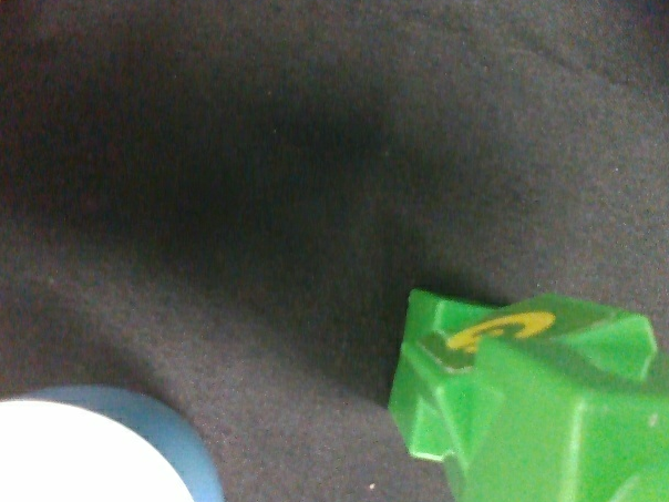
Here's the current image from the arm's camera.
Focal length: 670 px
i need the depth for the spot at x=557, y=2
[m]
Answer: 0.166 metres
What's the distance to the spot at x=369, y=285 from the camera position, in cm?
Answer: 16.8 centimetres
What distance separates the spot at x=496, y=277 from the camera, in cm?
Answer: 16.7 centimetres
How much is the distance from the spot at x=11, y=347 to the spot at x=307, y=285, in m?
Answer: 0.075 metres
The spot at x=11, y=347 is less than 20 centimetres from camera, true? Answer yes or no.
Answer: yes
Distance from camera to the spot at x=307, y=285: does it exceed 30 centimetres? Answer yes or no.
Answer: no
